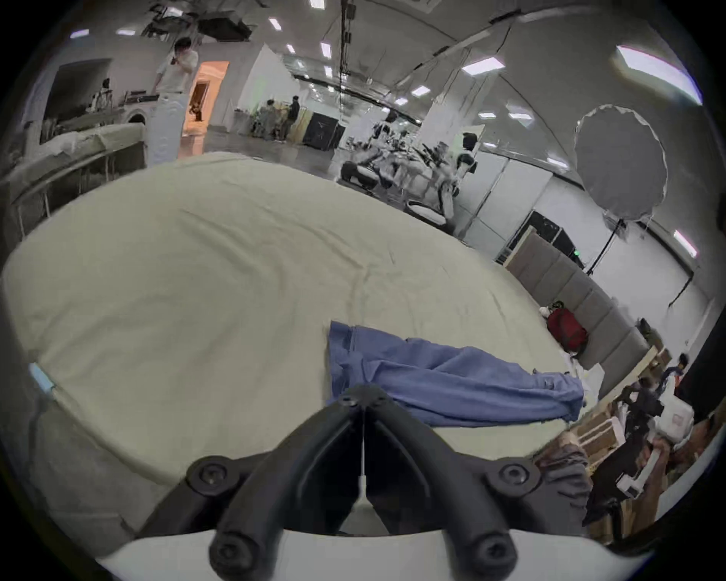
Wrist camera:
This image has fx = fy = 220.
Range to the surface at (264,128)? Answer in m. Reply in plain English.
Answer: The z-distance from the camera to the surface at (264,128) is 4.766 m.
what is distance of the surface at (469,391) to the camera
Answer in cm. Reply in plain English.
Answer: Along the camera's viewing axis, the surface at (469,391) is 24.8 cm out.
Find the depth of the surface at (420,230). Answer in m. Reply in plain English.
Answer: Measured from the camera, the surface at (420,230) is 0.929 m away.
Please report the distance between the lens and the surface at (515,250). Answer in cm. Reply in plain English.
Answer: The depth of the surface at (515,250) is 130.6 cm.
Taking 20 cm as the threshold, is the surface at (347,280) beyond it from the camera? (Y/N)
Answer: Y
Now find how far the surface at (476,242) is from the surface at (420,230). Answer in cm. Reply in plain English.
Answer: The surface at (420,230) and the surface at (476,242) sit about 271.2 cm from each other.
